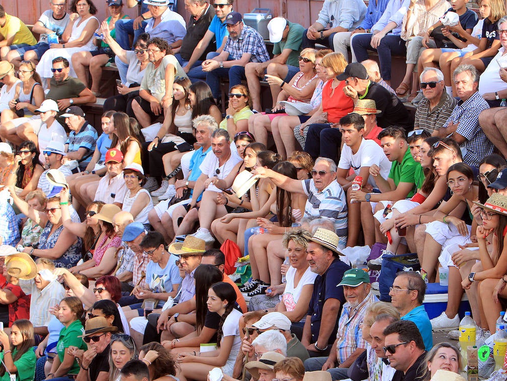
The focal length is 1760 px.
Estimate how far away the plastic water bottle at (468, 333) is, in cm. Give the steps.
Edge pixels: (467, 311), (467, 361)
True span ~ 34.9 cm
Apparent span = 361 - 311 = 50 px
Distance = focal length * true span / apparent span = 1760 * 34.9 / 50 = 1228.5 cm
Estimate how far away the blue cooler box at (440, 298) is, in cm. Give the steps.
Edge pixels: (422, 303), (469, 303)
True span ~ 37.0 cm
Apparent span = 469 - 422 = 47 px
Distance = focal length * true span / apparent span = 1760 * 37.0 / 47 = 1385.5 cm
